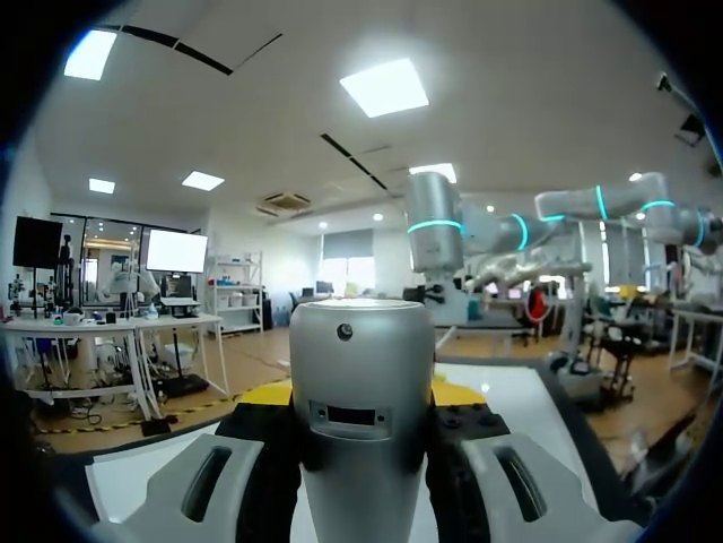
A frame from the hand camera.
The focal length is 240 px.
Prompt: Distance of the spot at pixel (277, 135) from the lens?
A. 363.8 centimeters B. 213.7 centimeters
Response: B

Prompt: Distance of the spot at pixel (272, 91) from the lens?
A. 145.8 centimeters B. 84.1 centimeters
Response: A

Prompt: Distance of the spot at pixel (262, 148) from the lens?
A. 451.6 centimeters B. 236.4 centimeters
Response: B

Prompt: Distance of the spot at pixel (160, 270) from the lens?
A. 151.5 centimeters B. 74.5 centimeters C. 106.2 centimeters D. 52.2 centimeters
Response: A

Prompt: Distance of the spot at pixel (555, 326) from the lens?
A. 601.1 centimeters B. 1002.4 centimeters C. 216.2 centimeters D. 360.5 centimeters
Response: D

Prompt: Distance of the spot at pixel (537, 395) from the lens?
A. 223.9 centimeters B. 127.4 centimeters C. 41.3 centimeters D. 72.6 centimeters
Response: C

